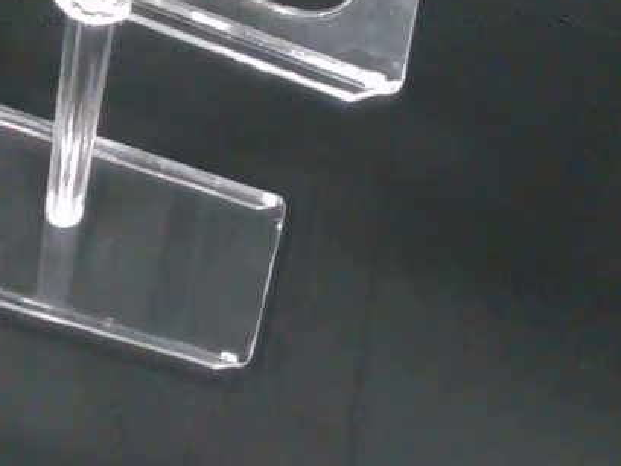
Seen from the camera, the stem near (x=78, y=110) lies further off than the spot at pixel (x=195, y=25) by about 8.4 centimeters.
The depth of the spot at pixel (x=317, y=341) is 43.9 centimeters.
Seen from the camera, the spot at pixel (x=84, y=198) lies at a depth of 41.4 centimeters.
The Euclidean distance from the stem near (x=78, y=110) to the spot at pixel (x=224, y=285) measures 12.0 centimeters.
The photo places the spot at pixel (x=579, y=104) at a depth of 58.2 centimeters.
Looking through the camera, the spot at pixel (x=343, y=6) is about 29.0 centimeters away.
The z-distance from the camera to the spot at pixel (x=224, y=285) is 43.8 centimeters.
